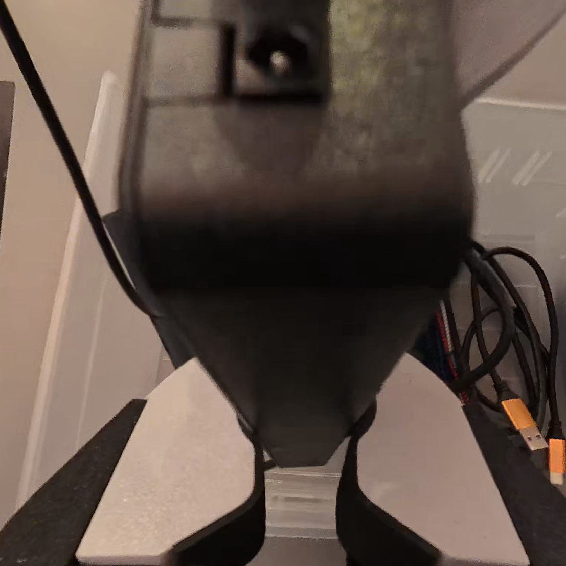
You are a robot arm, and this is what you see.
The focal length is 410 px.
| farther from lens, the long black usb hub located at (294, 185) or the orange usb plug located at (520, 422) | the orange usb plug |
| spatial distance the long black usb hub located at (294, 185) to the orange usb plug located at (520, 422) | 23.1 centimeters |
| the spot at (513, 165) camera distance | 25.4 centimeters |
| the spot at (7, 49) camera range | 38.4 centimeters |
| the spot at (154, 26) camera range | 4.0 centimeters |
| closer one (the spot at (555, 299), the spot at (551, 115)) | the spot at (551, 115) |
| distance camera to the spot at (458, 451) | 7.5 centimeters |
